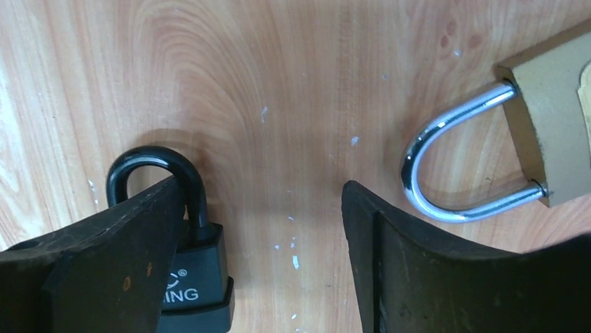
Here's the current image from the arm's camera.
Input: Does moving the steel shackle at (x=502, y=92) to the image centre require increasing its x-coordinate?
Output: No.
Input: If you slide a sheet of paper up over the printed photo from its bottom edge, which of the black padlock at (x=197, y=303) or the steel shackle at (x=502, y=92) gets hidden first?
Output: The black padlock.
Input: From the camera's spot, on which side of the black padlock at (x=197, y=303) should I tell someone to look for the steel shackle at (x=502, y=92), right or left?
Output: Right.
